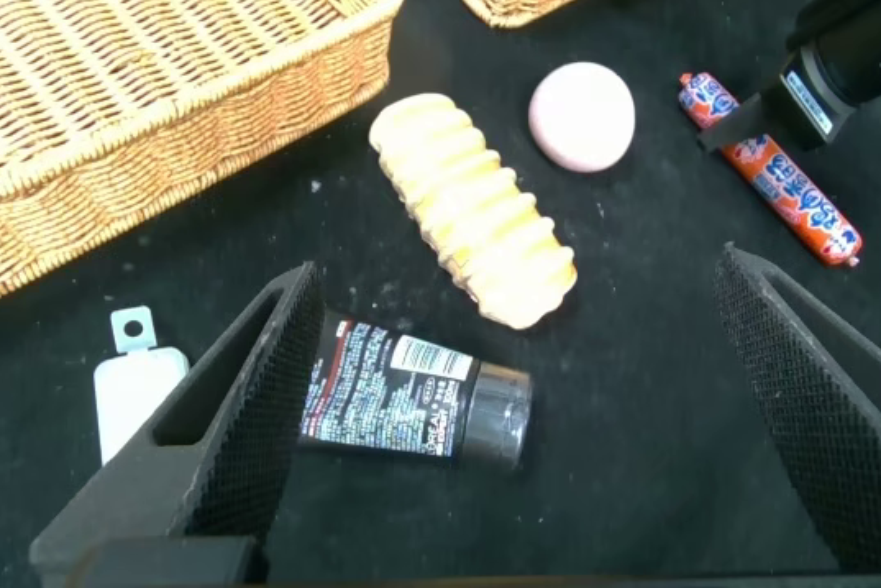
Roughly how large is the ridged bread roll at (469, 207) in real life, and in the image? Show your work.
Actual size ≈ 14.5 cm
Endpoints: (389, 105), (550, 311)
Size in pixels = √((550 - 389)² + (311 - 105)²) = 261 px
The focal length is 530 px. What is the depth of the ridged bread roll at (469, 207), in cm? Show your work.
Depth = focal length · actual size / size in pixels = 530 · 14.5 / 261 = 29.4 cm
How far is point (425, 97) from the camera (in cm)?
30.1
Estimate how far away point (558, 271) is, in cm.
28.1
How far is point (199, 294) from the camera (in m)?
0.263
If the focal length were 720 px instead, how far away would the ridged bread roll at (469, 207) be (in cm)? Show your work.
Depth = focal length · actual size / size in pixels = 720 · 14.5 / 261 = 40.0 cm
